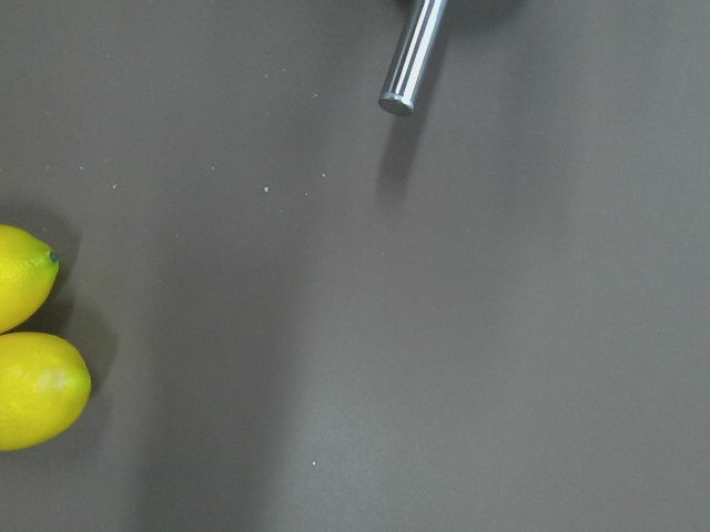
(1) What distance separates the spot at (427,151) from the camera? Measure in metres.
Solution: 0.318m
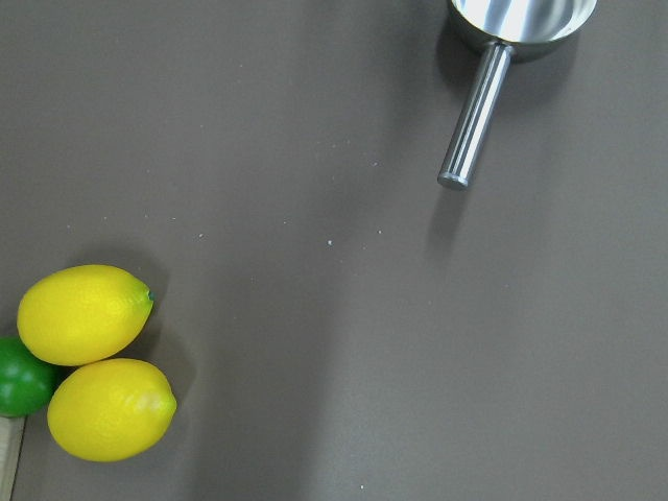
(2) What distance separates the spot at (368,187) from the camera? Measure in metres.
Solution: 0.352m
